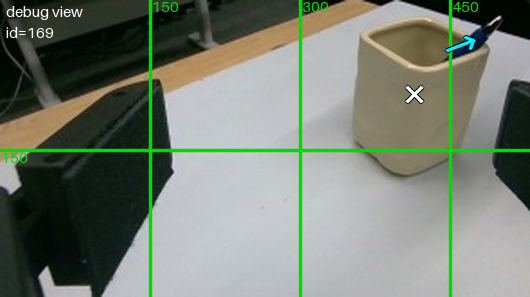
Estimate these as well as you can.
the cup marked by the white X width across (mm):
96
